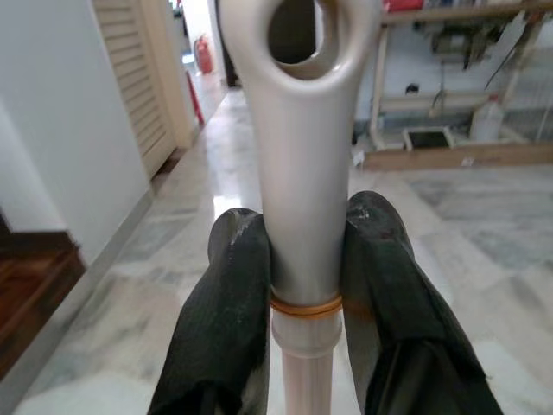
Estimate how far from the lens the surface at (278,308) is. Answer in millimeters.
95 mm
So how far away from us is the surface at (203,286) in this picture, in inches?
2.6 in
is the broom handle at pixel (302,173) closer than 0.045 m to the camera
no
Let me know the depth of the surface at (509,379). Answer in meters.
0.818 m
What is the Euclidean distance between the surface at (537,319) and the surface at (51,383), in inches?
49.7 in
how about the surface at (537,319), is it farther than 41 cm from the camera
yes
